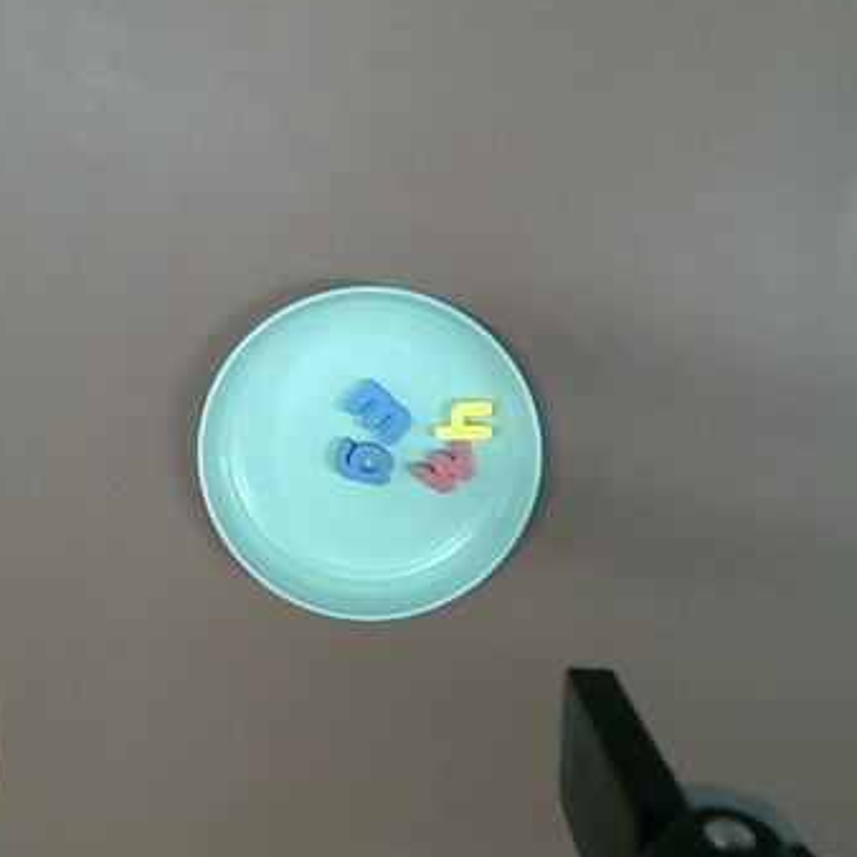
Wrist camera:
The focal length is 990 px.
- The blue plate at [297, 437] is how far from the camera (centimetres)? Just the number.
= 59.3
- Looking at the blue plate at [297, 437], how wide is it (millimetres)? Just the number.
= 198
